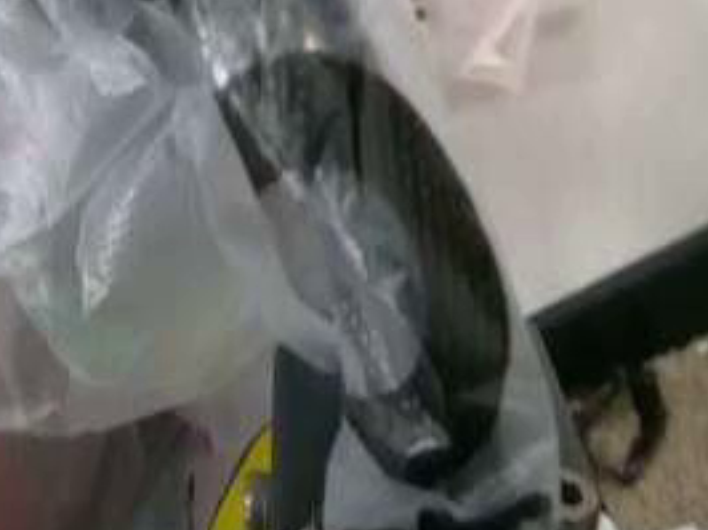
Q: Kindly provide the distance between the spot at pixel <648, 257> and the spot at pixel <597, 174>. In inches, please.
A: 1.9 in
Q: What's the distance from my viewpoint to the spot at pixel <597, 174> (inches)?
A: 17.3 in
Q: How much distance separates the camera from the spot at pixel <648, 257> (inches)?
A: 18.1 in
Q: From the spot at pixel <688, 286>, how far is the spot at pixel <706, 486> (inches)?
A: 3.0 in
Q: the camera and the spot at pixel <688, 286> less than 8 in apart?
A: no
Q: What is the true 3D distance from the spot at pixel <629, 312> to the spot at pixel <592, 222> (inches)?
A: 1.8 in
